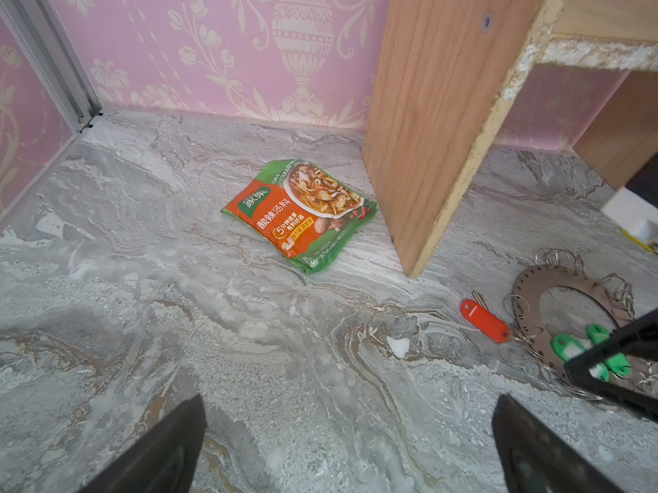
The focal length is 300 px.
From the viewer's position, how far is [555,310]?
0.301 meters

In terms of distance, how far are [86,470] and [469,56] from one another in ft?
1.146

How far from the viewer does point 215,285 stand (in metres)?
0.290

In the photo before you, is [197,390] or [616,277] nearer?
[197,390]

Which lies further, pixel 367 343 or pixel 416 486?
pixel 367 343

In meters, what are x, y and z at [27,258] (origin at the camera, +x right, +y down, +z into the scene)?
(-0.277, 0.010, 0.294)

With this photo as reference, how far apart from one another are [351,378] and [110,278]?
0.234 meters

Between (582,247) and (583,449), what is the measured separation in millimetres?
230

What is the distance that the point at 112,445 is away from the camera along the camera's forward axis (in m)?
0.215

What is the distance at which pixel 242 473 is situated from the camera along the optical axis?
20.9 cm

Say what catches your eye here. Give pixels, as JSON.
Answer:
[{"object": "keyring", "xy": [532, 290]}]

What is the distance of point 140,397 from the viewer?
0.233 m

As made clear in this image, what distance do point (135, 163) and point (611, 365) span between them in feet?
1.808

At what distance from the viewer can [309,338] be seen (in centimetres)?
26.6

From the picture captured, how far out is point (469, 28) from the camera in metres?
0.177

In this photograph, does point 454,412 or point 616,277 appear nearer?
point 454,412

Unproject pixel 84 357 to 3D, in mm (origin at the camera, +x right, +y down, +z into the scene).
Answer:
(-189, 81, 246)

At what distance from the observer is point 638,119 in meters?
0.392
